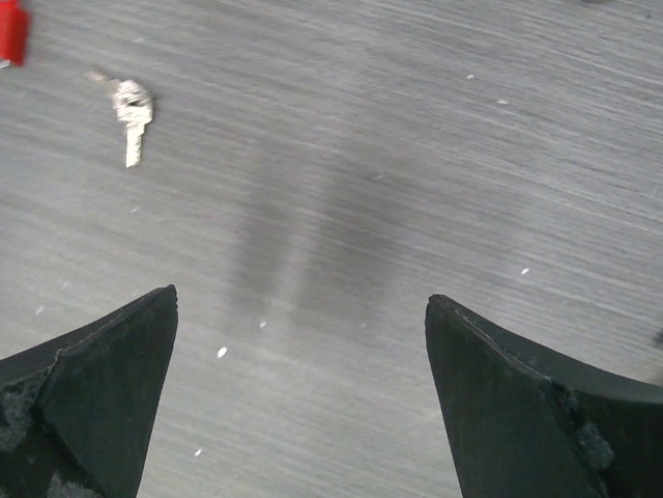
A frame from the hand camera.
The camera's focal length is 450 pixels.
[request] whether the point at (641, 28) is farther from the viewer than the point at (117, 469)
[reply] yes
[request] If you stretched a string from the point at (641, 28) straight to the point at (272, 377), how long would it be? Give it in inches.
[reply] 10.6
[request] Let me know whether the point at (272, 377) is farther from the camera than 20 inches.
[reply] no
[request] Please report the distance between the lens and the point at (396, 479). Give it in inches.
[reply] 10.1
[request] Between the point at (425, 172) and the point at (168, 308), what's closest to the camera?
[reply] point at (168, 308)
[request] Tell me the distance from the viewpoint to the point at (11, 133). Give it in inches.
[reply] 10.0
